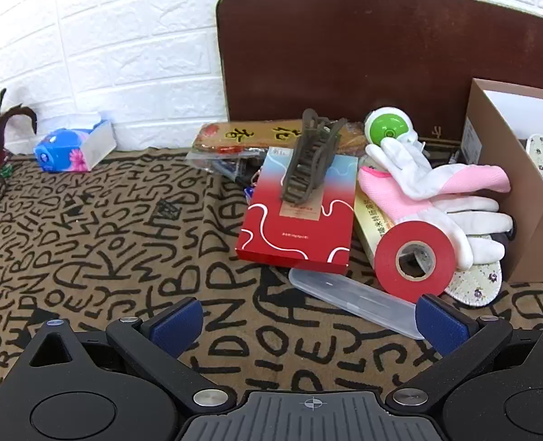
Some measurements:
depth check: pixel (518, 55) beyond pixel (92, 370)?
Yes

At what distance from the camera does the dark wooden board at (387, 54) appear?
0.412 metres

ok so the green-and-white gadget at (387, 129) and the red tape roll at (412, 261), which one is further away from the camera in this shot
The green-and-white gadget

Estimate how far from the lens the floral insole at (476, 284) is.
0.266 metres

